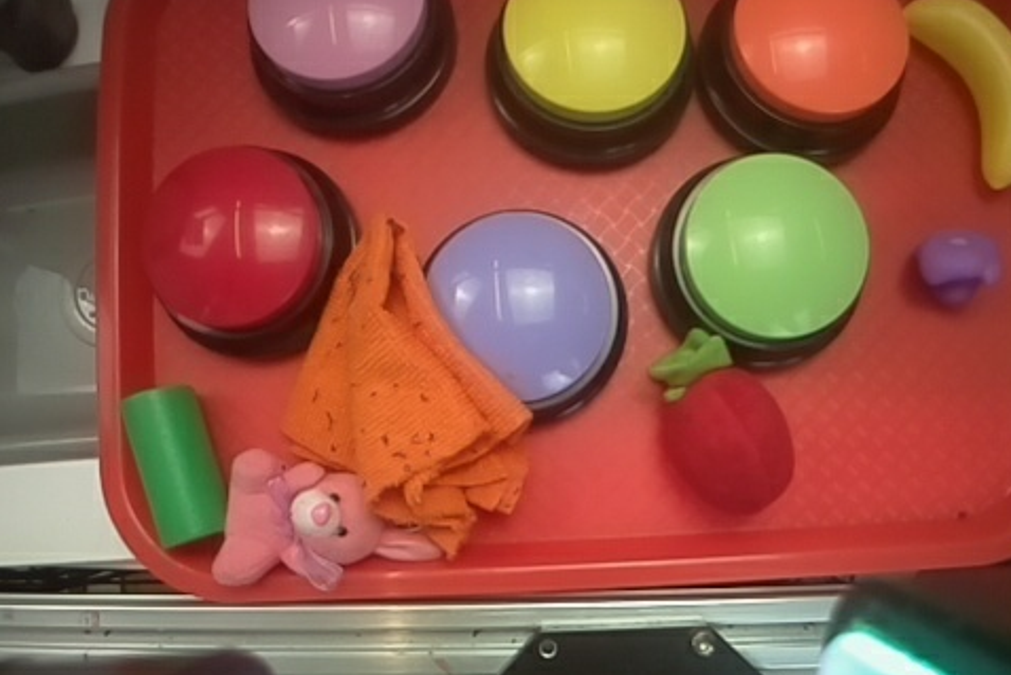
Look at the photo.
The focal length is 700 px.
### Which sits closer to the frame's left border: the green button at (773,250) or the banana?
The green button.

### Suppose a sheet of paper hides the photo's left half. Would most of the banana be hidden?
No.

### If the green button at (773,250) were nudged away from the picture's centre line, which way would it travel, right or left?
Right.

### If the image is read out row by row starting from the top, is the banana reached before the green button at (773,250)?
Yes.

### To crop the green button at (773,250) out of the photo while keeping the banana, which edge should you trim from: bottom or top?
Bottom.

